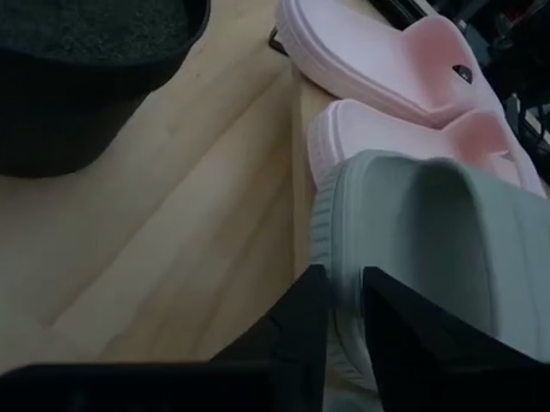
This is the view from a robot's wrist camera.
> Figure out the distance from the fingertips to the grey slide seen at (464, 264). Use centimeters.
5.7
